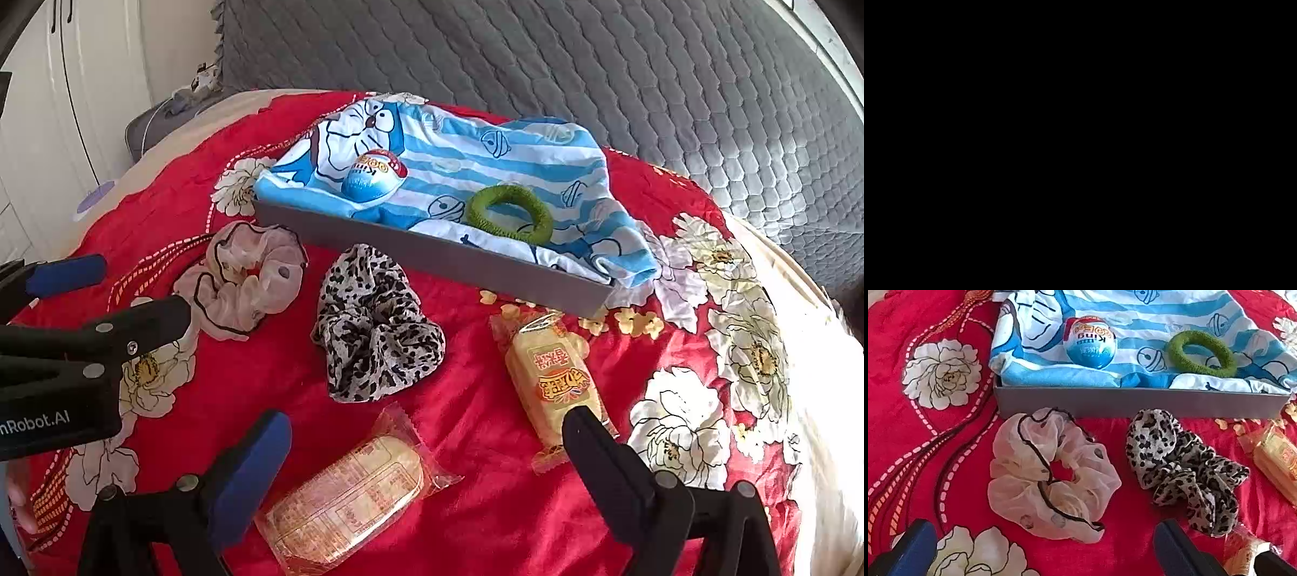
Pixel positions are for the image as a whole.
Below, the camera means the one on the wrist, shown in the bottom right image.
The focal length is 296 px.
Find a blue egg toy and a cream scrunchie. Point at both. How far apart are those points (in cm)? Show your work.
Blue egg toy: at (1090, 342), depth ≈ 25.4 cm
Cream scrunchie: at (1053, 481), depth ≈ 18.7 cm
Gap across the image ≈ 11.9 cm
Depth gap = 25.4 − 18.7 = 6.7 cm
Total distance = √(gap across the image² + depth gap²) = √(11.9² + 6.7²) = 13.7 cm
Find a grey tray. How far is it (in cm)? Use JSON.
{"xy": [1139, 402], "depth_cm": 24.0}
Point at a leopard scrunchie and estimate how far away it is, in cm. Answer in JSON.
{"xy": [1184, 469], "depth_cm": 19.7}
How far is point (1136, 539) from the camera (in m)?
0.191
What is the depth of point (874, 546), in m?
0.170
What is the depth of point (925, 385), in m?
0.278
